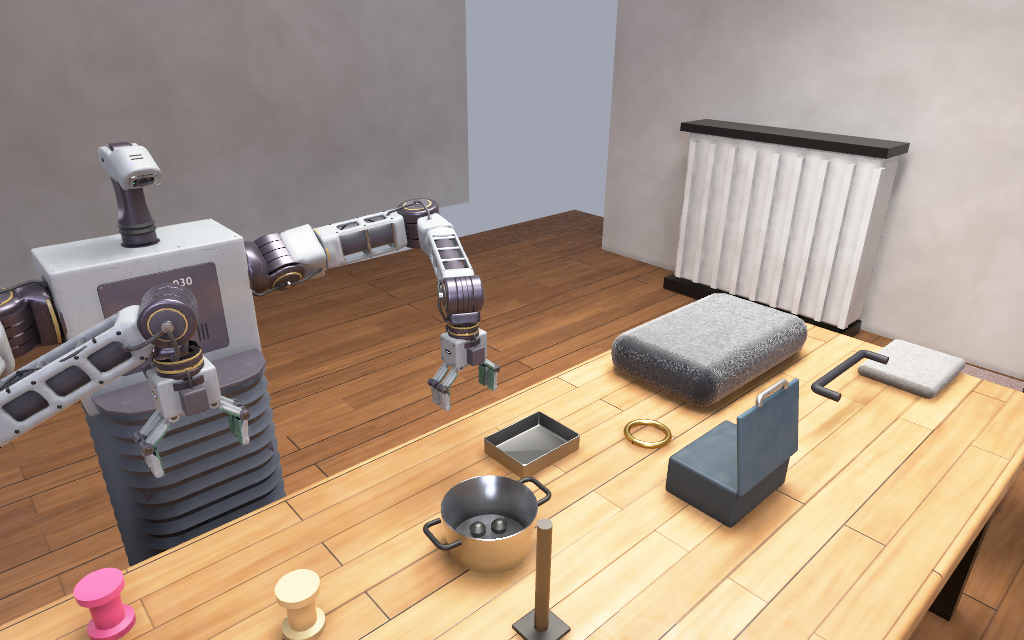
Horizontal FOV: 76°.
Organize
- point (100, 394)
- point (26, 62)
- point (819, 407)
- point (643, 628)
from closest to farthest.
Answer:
point (643, 628)
point (100, 394)
point (819, 407)
point (26, 62)

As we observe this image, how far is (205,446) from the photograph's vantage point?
1.315 m

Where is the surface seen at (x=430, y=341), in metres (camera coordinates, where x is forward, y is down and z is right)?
(3.739, 0.122, -0.463)

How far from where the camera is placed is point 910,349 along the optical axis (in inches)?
76.72

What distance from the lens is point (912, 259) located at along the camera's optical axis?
361.7cm

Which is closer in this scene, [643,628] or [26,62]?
[643,628]

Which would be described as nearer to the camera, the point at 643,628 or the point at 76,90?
the point at 643,628

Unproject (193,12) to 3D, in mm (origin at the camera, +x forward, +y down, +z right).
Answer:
(4536, -2118, -2194)

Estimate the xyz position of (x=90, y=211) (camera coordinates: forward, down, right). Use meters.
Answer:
(4.493, -0.740, -2.875)

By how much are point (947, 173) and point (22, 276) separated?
5.573 m

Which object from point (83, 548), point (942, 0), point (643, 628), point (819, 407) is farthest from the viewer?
point (942, 0)

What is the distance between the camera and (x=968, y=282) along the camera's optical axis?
344.6cm

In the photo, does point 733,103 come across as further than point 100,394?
Yes

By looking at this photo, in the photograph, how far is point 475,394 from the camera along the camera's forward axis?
126.23 inches

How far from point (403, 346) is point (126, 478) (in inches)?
94.65

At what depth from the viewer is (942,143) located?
11.045ft

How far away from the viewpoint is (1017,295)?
3302mm

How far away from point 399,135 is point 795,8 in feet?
11.191

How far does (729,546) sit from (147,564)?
1.079m

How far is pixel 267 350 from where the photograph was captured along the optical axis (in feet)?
11.880

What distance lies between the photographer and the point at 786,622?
1.094 m

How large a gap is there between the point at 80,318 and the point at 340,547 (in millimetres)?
631

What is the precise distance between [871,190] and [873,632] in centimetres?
283.2
